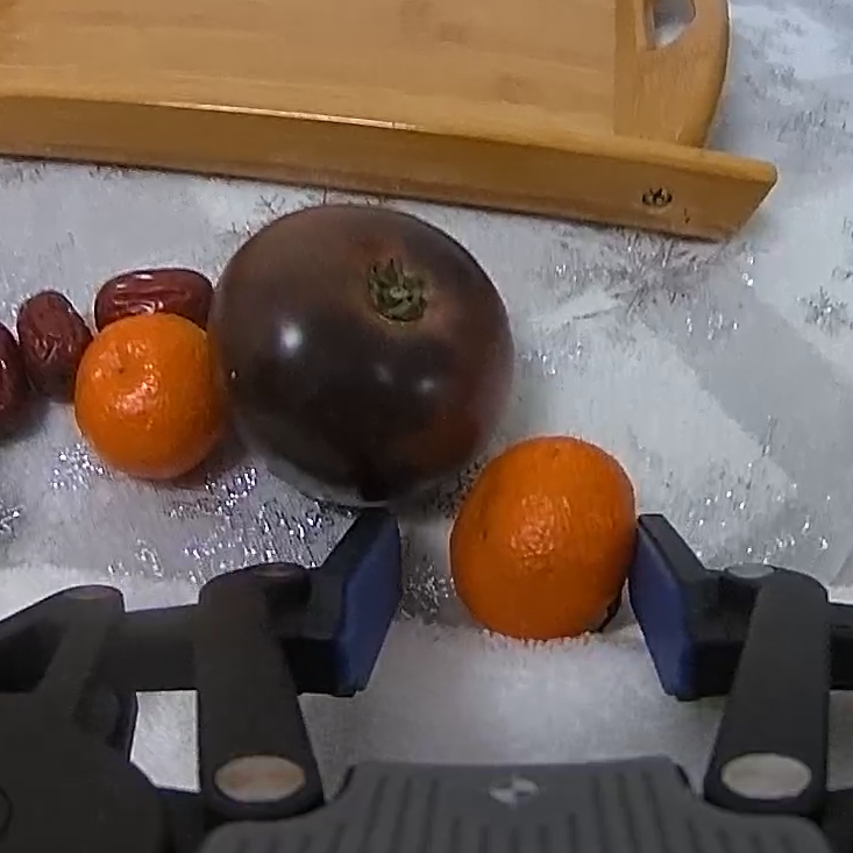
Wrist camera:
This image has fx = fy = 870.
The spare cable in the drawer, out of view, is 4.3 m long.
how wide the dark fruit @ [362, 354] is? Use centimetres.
6.3 cm
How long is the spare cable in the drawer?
The spare cable in the drawer is 4.3 m long.
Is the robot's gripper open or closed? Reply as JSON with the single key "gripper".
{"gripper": "open"}
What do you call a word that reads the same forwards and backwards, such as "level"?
A palindrome
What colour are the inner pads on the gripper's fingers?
Dark blue
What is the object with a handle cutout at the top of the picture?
A wooden tray
